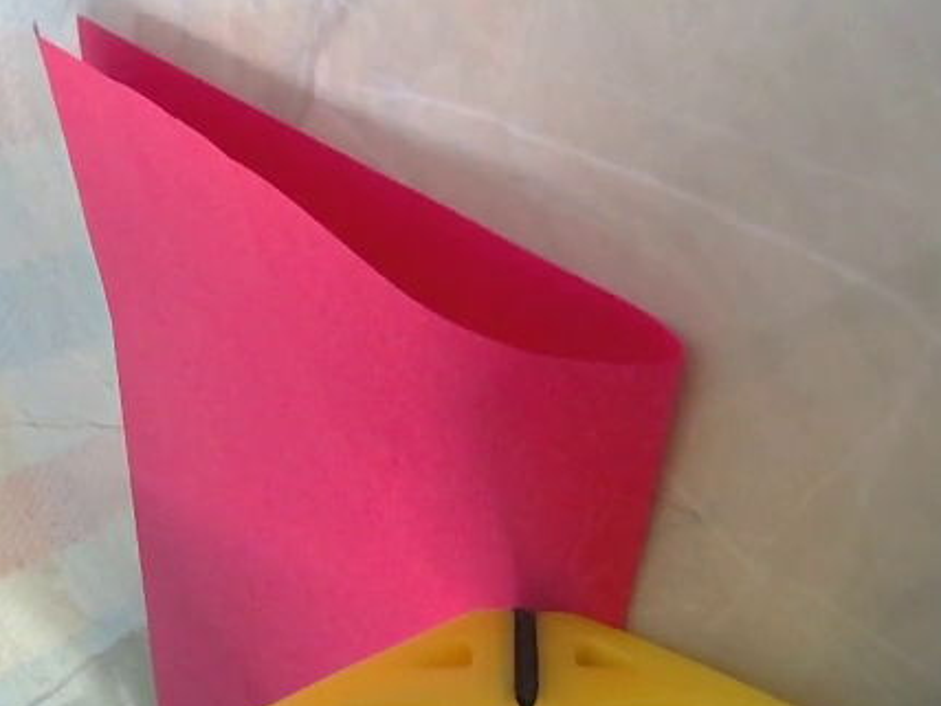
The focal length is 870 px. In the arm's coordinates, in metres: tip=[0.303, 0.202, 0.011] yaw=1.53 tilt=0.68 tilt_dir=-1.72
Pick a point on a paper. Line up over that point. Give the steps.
Paper: at (396, 427)
Where the gripper would land: (541, 647)
Gap right in the picture ~ -0.018 m
Gap up in the picture ~ 0.022 m
Picture right, in the arm's axes = (cos(yaw), sin(yaw)) = (cos(1.53), sin(1.53)) = (0.041, 0.999)
Picture up, in the arm's axes = (-sin(yaw), cos(yaw)) = (-0.999, 0.041)
Move = gap right * picture right + gap up * picture up = -0.018 * (0.041, 0.999) + 0.022 * (-0.999, 0.041) = (-0.023, -0.017) m
New position = tip + move = (0.303, 0.202) + (-0.023, -0.017) = (0.280, 0.185) m
Length of the move = sqrt((-0.023)**2 + (-0.017)**2) = 0.029 m
Lined up already (within 0.02 m)? 0.029 >= 0.02, so no
